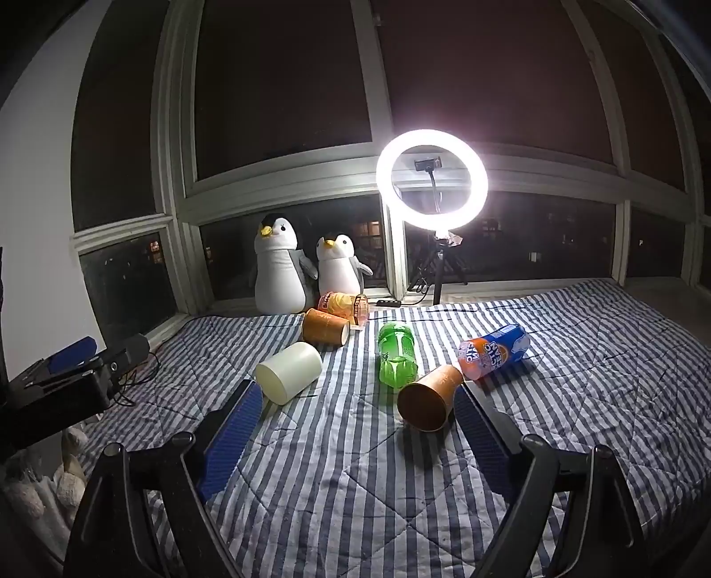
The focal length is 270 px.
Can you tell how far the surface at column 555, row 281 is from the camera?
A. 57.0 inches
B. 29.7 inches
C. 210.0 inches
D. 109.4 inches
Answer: B.
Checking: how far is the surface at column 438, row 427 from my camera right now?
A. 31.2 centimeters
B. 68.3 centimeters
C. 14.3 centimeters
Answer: A.
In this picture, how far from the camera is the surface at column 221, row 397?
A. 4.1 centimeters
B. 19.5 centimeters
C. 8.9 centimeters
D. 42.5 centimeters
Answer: D.
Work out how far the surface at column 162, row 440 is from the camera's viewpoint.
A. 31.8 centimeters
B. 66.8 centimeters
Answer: A.
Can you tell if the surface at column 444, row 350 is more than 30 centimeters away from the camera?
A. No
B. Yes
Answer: B.
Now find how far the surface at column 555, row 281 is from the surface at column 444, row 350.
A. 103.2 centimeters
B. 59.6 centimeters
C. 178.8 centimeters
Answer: B.
